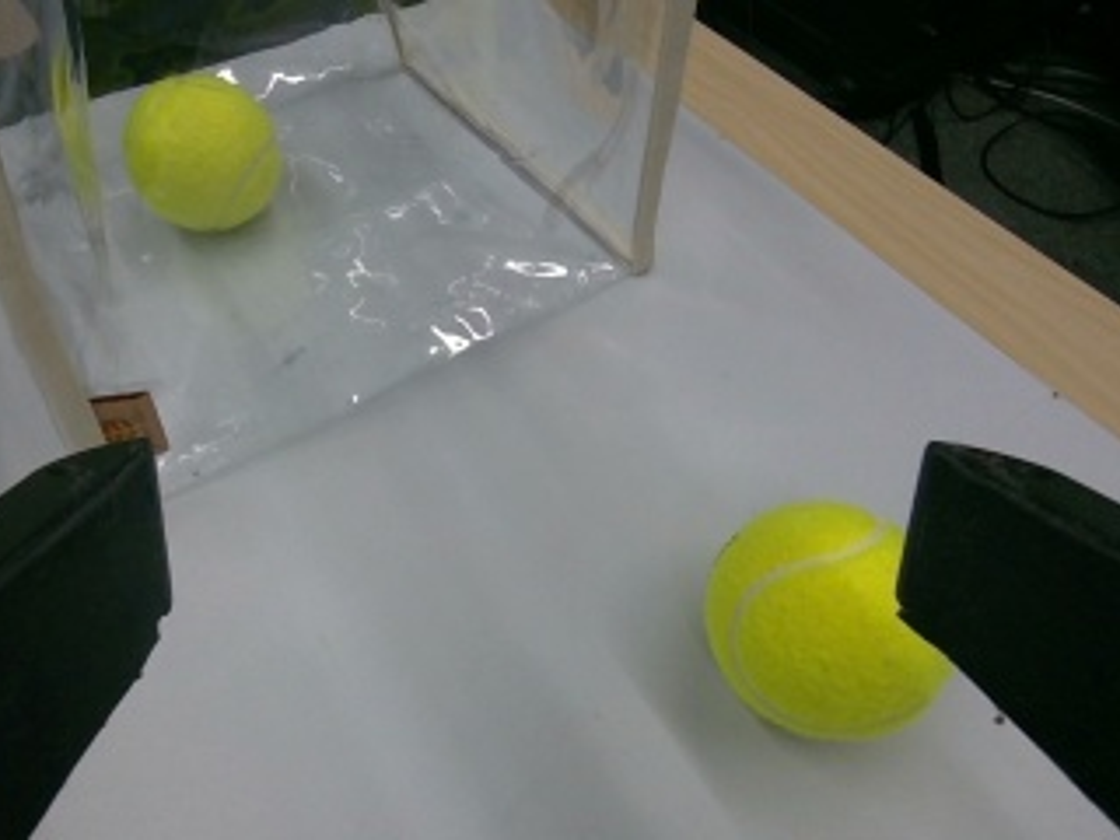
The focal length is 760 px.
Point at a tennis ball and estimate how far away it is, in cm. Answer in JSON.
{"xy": [831, 670], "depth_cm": 19.2}
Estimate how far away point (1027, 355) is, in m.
0.343
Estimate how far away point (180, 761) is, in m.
0.228
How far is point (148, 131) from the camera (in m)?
0.311
